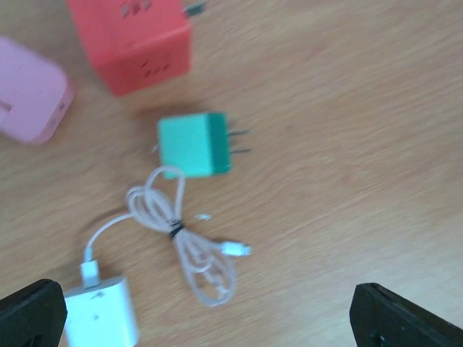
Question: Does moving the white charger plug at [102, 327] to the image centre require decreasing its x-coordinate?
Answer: No

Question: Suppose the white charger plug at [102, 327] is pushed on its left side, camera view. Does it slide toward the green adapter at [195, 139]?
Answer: Yes

